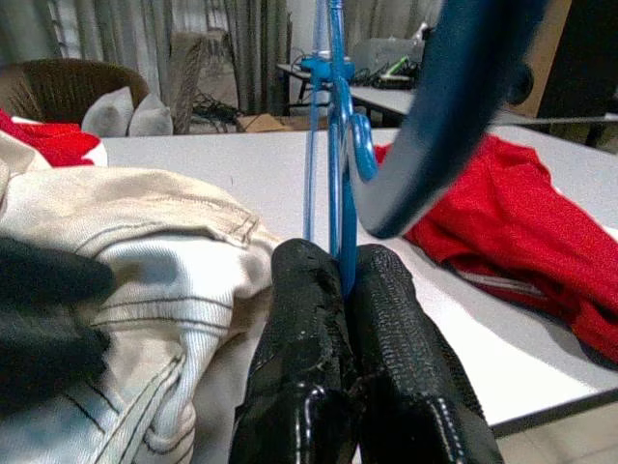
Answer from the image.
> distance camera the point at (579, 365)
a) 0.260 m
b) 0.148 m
a
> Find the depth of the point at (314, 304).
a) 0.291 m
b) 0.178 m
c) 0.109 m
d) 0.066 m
d
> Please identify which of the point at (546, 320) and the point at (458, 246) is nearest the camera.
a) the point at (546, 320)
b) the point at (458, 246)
a
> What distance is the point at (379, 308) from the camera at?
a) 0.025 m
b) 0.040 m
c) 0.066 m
c
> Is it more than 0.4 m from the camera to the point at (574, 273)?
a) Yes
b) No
b
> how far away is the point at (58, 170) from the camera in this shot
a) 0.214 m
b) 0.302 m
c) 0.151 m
b
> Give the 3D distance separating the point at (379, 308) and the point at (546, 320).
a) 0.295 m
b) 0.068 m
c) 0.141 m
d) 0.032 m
a
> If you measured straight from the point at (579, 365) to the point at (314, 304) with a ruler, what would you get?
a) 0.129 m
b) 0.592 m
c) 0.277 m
c
